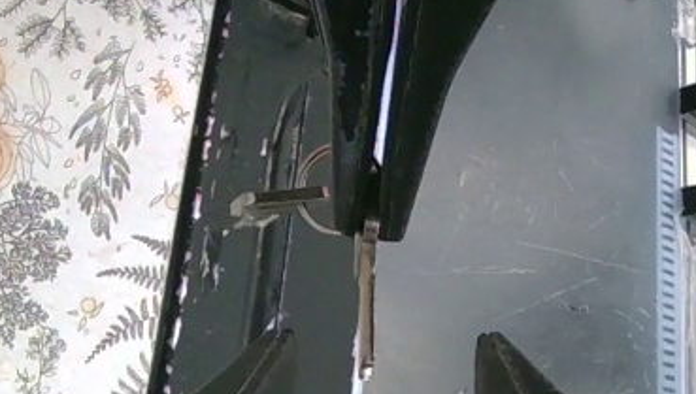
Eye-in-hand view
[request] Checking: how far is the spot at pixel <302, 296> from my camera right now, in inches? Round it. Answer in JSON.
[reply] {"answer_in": 19}
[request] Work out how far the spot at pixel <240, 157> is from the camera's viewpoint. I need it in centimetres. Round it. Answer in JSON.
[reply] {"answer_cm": 48}
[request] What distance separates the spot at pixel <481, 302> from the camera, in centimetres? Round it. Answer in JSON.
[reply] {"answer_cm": 58}
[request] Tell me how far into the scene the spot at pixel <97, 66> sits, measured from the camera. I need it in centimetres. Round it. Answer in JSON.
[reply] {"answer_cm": 44}
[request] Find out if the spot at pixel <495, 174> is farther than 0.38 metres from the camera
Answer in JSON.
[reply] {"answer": true}
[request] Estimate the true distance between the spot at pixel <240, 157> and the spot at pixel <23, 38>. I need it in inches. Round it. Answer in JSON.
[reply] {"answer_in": 5}
